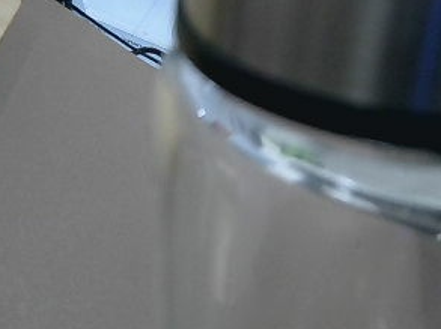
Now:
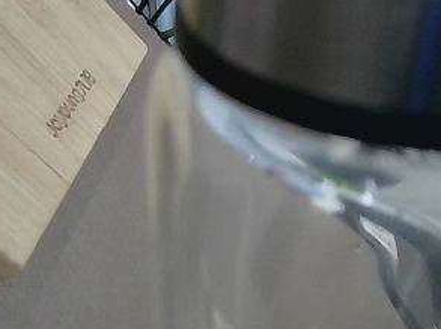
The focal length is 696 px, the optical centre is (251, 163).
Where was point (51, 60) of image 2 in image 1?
out of view
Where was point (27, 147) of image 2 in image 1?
out of view
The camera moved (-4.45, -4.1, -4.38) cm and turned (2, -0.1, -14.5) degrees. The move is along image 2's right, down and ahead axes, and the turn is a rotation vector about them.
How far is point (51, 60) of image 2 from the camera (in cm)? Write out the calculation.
In image 1: out of view, so can't triangulate
Depth ≈ 39.4 cm
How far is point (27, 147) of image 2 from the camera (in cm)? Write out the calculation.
In image 1: out of view, so can't triangulate
Depth ≈ 34.0 cm
